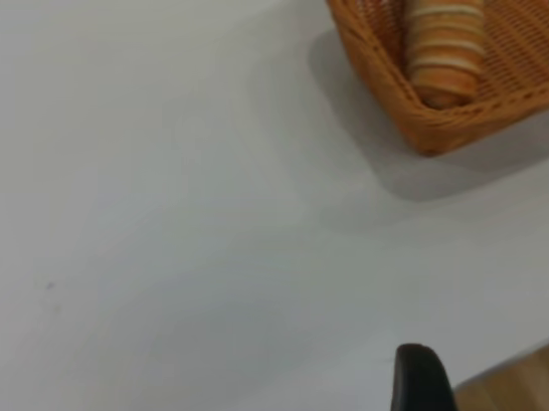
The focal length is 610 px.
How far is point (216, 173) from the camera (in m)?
0.513
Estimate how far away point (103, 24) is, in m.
0.598
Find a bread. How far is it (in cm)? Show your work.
Position in the image: (441, 51)
Opposite edges: (405, 53), (485, 53)
Size in the image = 485 - 405 = 80 px
Physical size: about 6.3 cm
Distance = focal length * physical size / size in the image = 610 * 6.3 / 80 = 48.0 cm
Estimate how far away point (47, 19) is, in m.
0.605
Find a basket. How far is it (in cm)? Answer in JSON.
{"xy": [492, 106], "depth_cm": 41.6}
